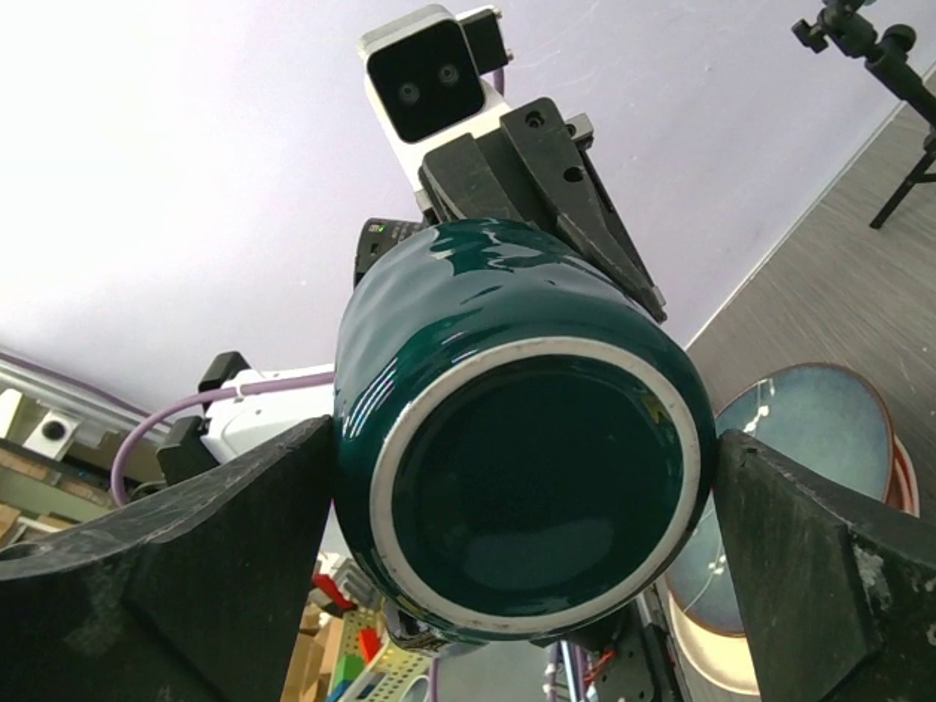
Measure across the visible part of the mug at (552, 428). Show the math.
True span: about 7.6 cm
Endpoints: (337, 432), (713, 426)
Span in pixels = sqrt((713 - 337)^2 + (432 - 426)^2) = 376 px
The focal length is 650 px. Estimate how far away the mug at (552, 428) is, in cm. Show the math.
Depth = focal length * true span / span in pixels = 650 * 7.6 / 376 = 13.1 cm
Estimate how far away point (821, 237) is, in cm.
64.6
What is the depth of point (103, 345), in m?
0.767
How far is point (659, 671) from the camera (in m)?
0.550
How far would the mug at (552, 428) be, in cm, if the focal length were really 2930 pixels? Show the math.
Depth = focal length * true span / span in pixels = 2930 * 7.6 / 376 = 59.2 cm
